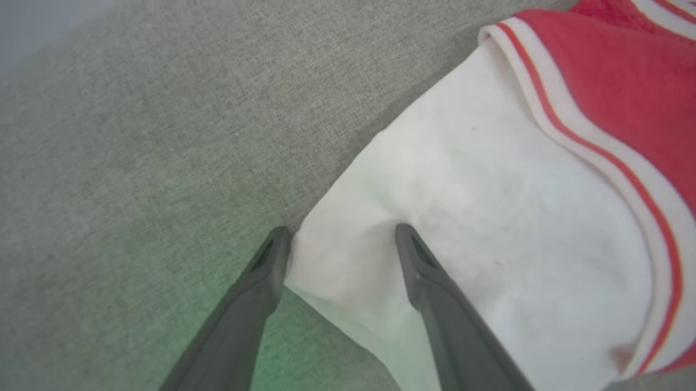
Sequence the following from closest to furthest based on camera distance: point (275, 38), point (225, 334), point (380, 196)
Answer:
1. point (225, 334)
2. point (380, 196)
3. point (275, 38)

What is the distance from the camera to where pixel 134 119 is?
0.412 feet

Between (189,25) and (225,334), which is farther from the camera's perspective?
(189,25)

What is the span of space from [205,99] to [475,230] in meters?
0.136

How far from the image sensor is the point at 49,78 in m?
0.124

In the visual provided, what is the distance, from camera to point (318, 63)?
13.1 cm

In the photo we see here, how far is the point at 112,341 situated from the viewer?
4.44 inches

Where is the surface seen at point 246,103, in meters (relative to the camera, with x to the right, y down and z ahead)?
(-0.048, -0.040, 0.129)

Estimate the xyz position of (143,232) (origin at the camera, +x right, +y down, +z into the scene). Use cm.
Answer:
(-9.2, 2.1, 11.9)

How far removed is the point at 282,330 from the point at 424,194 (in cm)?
8.3

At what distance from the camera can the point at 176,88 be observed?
0.419ft

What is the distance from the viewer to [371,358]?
112mm

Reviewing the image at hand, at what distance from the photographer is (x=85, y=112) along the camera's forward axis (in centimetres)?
12.4

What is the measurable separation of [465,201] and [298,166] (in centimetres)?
7.4

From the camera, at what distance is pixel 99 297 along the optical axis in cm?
11.5

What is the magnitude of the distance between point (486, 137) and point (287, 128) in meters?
0.088

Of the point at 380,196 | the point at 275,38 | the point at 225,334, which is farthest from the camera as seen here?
the point at 275,38

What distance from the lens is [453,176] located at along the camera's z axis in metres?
0.108

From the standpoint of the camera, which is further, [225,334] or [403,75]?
[403,75]

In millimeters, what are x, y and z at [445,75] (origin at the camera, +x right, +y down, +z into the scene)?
(49, -55, 131)

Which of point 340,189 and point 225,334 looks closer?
point 225,334

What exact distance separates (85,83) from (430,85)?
16.9cm

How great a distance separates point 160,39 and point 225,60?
0.111 ft
